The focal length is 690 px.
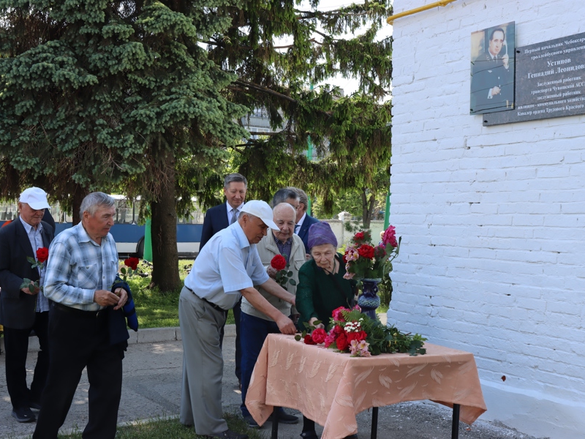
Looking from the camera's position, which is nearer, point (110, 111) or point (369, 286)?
point (369, 286)

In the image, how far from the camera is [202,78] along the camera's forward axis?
11005mm

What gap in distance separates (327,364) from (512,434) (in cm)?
229

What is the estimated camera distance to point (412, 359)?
4.16m

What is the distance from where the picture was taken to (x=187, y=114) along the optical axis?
34.1 feet

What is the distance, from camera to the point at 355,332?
13.4 feet

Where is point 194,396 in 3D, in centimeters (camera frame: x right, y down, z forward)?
(-74, 134, 520)

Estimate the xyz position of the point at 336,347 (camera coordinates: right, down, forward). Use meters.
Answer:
(0.27, 0.79, 4.23)

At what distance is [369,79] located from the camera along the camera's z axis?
46.8 ft

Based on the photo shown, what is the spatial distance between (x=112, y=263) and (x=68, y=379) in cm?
83

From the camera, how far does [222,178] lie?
13.3 metres

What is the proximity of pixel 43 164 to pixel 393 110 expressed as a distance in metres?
5.96

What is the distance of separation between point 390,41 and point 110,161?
6.80 metres

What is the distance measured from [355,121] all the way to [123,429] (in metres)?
9.72

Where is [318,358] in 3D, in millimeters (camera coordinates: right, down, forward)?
(159, 848, 4203)

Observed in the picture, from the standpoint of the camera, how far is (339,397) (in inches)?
151

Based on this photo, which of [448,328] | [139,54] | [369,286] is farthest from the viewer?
[139,54]

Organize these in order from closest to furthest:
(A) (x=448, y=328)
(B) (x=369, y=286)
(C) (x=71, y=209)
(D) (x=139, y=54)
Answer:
(B) (x=369, y=286) < (A) (x=448, y=328) < (D) (x=139, y=54) < (C) (x=71, y=209)

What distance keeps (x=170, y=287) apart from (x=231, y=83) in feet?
13.8

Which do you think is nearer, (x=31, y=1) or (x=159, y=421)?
(x=159, y=421)

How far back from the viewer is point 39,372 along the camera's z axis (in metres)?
6.06

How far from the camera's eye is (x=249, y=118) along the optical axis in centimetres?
1472

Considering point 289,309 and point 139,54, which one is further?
point 139,54
